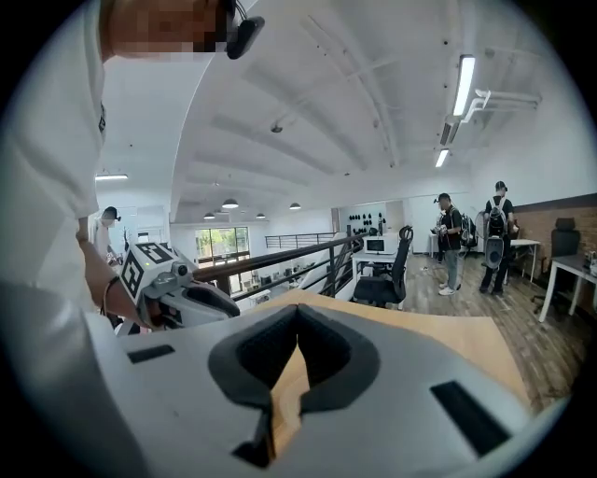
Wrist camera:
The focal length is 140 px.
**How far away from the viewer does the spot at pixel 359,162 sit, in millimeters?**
4529 millimeters

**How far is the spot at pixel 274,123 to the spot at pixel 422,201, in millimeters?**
5351 millimeters

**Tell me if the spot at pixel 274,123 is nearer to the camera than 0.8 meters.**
no

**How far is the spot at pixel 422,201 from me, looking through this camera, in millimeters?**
4046 millimeters

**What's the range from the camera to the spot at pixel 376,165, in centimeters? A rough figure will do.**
484 centimeters

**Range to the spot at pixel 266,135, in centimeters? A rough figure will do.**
303 centimeters

